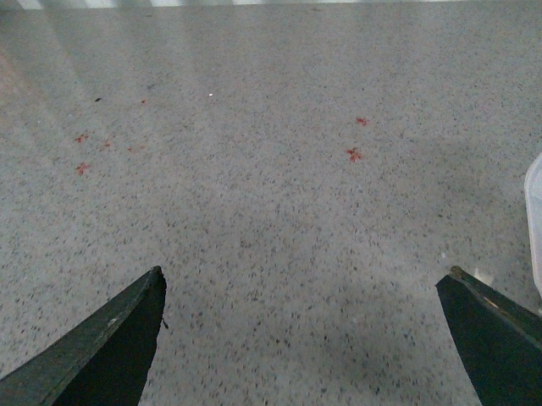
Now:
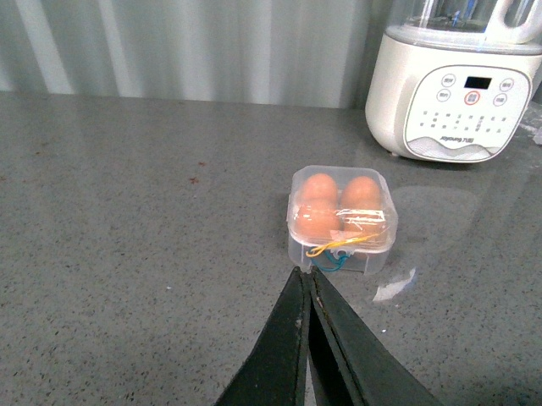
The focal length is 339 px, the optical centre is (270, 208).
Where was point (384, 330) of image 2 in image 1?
out of view
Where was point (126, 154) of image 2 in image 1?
[251, 102]
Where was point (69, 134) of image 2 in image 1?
[177, 70]
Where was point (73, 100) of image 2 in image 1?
[178, 14]
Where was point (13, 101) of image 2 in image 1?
[118, 23]
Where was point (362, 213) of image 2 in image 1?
out of view
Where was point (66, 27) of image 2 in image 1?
out of view
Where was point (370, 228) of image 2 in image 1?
out of view
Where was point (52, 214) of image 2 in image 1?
[163, 210]
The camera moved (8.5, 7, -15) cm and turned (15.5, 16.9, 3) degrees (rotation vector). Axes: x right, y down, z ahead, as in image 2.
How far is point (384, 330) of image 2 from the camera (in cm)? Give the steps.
In image 1: out of view, so can't triangulate
Depth by eye ≈ 27.2 cm
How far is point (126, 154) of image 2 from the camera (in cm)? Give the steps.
In image 1: (251, 102)
Lens distortion: small
Corrected for the turn = (251, 102) rotated by (-15.5, -16.9, -3) degrees = (145, 198)
Disparity in y = 198 − 154 = 44 px
Pixels from centre = 198 − 208 = -10 px
Depth = (focal length × move down − pixels from centre × move ahead) ÷ disparity = (339 × 7 − (-10) × (-15)) ÷ 44 = (2373 − 150) ÷ 44 = 2223 ÷ 44 = 50.5 cm
